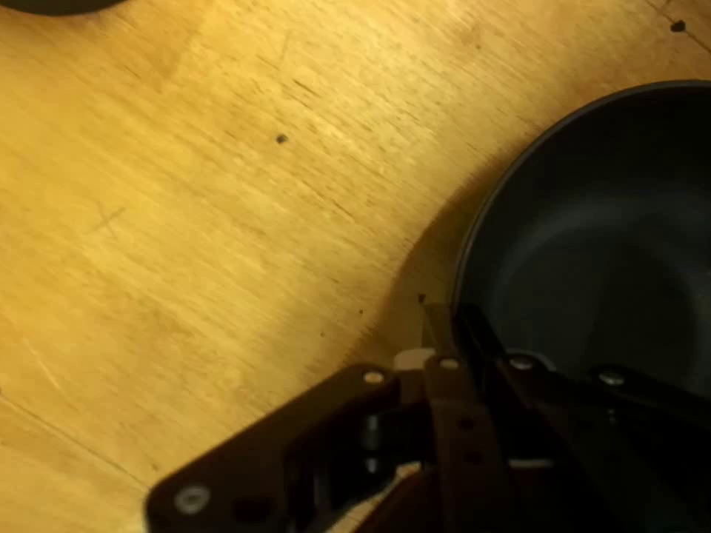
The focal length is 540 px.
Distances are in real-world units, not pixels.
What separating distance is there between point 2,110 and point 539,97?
0.231 metres

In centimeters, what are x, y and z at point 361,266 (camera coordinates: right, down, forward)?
(0.3, 0.0, 24.4)

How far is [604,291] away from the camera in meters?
0.221

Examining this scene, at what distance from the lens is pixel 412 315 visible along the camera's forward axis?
0.247m

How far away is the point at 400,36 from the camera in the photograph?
0.235 meters

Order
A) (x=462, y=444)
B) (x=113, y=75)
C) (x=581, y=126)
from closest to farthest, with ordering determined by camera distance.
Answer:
(x=462, y=444)
(x=581, y=126)
(x=113, y=75)

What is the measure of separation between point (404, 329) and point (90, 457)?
0.506 feet

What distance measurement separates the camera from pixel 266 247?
24.1 cm

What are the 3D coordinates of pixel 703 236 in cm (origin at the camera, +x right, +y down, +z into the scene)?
(13.5, -1.2, 21.1)

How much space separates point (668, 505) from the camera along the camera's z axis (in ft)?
0.247

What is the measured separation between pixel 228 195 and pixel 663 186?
17.5 centimetres

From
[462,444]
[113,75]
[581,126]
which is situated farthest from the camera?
[113,75]

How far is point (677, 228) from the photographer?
8.34 inches

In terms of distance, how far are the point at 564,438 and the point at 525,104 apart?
18.2 cm

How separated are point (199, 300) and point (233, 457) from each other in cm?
15.7

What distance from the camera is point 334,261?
0.243m

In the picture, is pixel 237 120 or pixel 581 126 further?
pixel 237 120

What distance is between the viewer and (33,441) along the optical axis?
0.246 metres

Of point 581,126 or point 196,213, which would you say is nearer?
point 581,126

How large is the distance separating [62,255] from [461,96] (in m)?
0.188

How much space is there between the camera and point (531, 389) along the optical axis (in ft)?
0.385

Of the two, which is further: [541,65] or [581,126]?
[541,65]

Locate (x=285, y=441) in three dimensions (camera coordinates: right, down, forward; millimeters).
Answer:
(-13, 32, 98)
